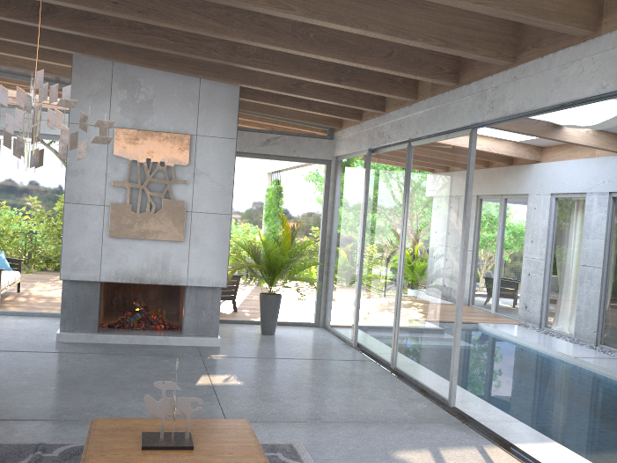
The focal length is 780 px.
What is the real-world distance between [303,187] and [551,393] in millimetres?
5266

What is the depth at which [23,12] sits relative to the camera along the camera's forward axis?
307 inches

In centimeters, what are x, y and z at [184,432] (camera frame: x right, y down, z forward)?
(-77, 125, 486)

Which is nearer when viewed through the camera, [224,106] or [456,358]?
[456,358]

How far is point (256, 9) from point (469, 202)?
2841 millimetres

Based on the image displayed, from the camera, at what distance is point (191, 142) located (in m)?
9.94

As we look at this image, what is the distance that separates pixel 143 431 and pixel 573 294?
9998 millimetres

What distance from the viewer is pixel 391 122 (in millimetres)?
9612

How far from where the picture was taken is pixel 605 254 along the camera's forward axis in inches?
483

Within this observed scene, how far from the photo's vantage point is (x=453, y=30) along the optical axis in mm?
6248

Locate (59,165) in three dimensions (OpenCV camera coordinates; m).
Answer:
(-3.66, -0.98, 11.68)

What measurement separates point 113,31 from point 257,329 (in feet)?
17.4

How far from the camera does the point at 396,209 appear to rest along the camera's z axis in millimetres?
9623

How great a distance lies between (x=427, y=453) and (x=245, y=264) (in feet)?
18.9

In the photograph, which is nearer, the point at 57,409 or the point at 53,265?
the point at 57,409

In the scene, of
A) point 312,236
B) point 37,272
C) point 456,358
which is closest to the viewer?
point 456,358

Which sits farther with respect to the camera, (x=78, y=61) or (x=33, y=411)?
(x=78, y=61)

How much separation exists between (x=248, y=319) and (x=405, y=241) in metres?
3.97

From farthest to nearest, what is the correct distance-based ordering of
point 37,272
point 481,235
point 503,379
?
1. point 481,235
2. point 37,272
3. point 503,379

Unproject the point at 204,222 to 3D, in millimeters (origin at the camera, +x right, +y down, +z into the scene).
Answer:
(-1319, -116, 10007)

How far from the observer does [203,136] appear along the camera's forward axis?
32.7 ft

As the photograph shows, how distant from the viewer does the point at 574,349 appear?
11904 mm

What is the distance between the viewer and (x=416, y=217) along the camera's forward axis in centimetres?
889
